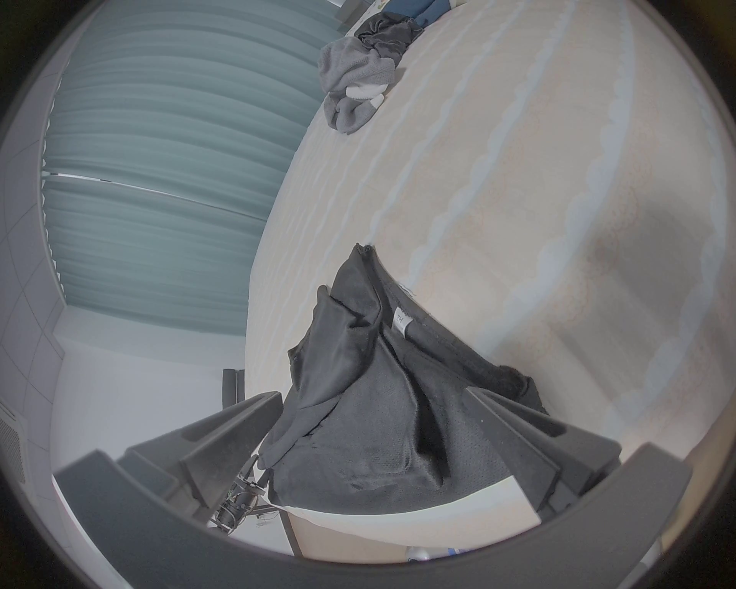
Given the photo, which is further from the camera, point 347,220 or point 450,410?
point 347,220

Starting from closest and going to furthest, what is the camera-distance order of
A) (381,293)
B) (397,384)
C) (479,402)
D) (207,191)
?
1. (479,402)
2. (397,384)
3. (381,293)
4. (207,191)

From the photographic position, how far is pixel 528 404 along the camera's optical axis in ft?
0.24

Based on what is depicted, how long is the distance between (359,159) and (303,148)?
0.75 metres

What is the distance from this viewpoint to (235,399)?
1.78 metres

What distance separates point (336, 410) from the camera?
0.19m

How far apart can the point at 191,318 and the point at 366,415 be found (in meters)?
2.65

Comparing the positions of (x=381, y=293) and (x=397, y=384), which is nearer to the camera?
(x=397, y=384)

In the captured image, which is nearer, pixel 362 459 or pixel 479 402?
pixel 479 402

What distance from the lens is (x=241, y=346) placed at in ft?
7.26

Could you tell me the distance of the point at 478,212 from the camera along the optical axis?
0.12 meters

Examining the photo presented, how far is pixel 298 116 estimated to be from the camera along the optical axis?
1037 mm

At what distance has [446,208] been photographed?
0.14 meters

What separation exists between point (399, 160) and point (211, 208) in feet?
5.63

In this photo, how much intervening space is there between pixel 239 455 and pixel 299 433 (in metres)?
0.24

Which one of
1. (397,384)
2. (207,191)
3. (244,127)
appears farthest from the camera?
(207,191)

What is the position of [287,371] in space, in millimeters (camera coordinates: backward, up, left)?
(-351, -146, 154)

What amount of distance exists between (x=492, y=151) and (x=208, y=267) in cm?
216.3

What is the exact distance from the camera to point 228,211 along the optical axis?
1313 mm

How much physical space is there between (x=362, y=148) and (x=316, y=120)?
774 millimetres

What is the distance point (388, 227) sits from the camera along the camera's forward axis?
0.19 meters

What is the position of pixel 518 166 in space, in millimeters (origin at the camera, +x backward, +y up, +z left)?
(-94, 82, -97)

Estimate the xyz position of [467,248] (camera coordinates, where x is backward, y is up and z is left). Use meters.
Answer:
(-0.121, 0.031, -0.065)
